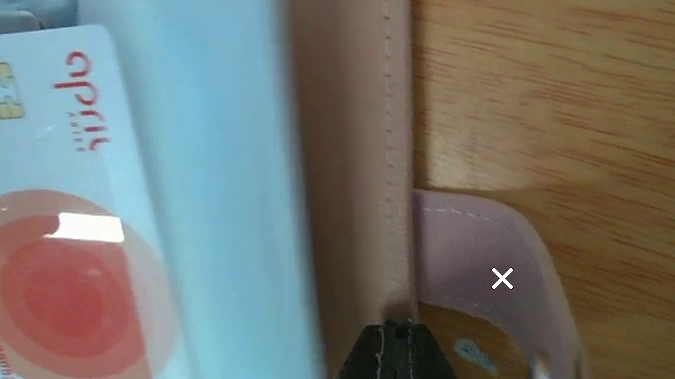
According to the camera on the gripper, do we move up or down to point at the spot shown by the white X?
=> up
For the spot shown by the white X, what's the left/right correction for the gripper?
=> right: 18mm
